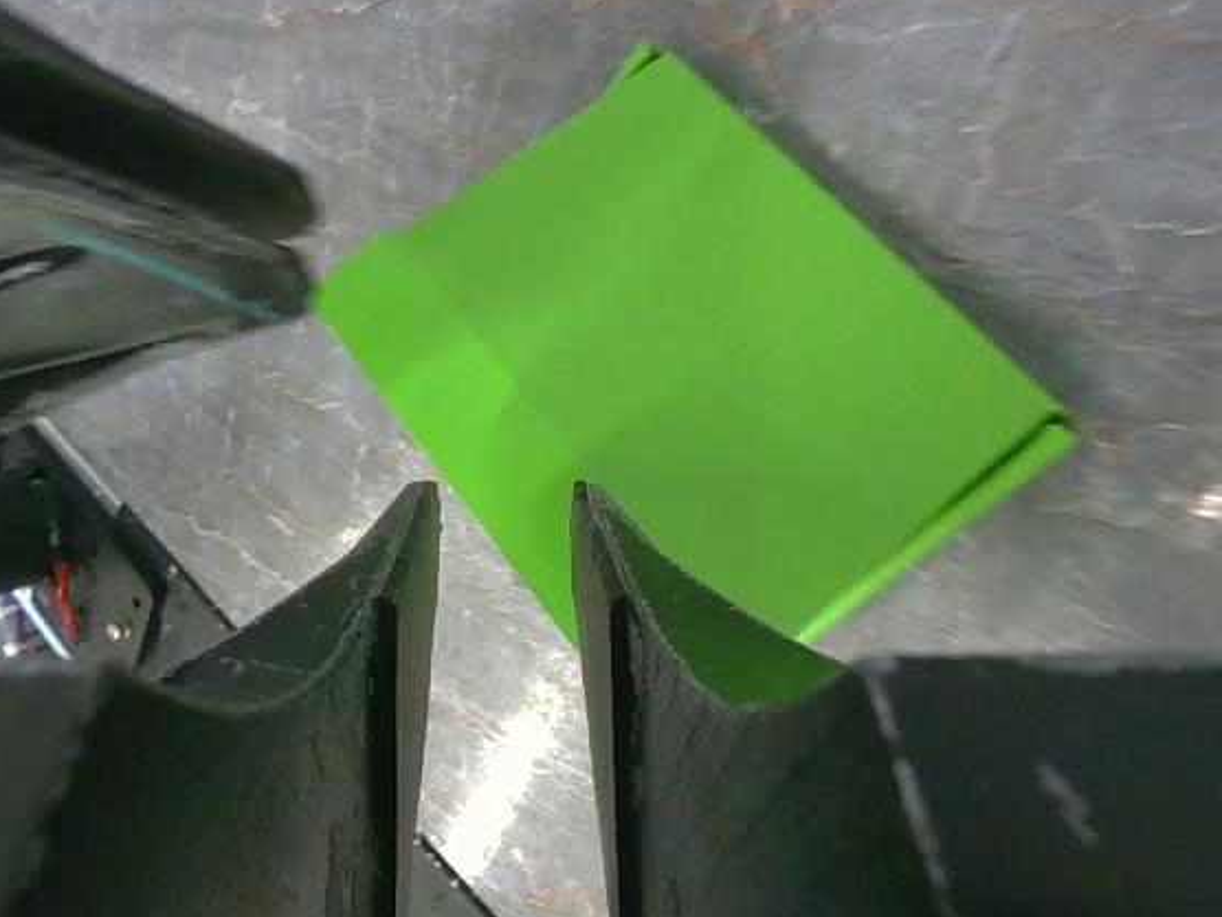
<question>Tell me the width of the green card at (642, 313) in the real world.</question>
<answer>about 10.2cm</answer>
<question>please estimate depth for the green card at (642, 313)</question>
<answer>about 18.0cm</answer>
